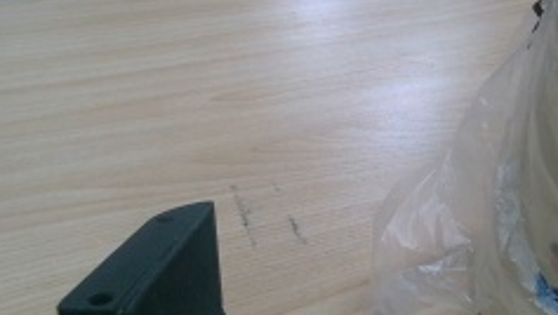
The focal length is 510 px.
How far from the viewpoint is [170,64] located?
0.360 metres

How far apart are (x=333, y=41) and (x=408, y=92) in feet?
0.270

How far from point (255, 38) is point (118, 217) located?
0.188 metres

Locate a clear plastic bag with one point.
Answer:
[467,273]

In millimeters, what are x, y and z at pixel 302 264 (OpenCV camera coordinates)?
(11, 48, 229)

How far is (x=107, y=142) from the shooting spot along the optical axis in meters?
0.296

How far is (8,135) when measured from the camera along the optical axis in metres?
0.303

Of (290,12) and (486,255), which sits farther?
(290,12)

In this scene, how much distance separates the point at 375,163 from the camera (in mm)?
280

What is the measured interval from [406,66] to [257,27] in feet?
0.390

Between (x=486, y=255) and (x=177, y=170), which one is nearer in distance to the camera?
(x=486, y=255)

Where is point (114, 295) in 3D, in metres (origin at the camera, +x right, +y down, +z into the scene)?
(-0.021, 0.018, 0.069)

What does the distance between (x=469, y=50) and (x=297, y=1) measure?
0.490ft

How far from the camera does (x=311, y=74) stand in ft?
1.154

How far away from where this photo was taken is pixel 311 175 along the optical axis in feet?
0.900

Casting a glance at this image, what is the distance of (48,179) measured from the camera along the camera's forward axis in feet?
0.899

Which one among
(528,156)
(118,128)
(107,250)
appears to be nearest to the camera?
(528,156)

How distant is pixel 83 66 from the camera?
357mm
